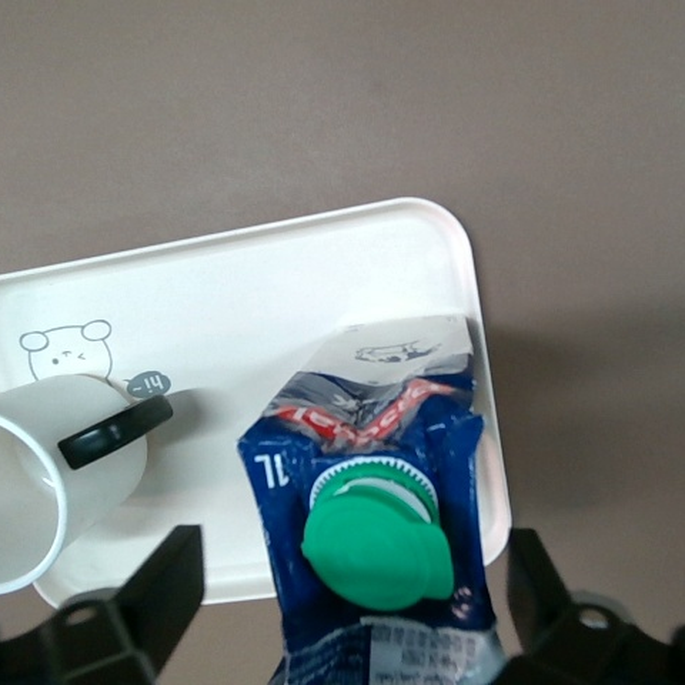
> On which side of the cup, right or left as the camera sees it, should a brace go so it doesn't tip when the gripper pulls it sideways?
right
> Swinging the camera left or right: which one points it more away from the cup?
right
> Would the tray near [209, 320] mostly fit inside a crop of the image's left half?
yes
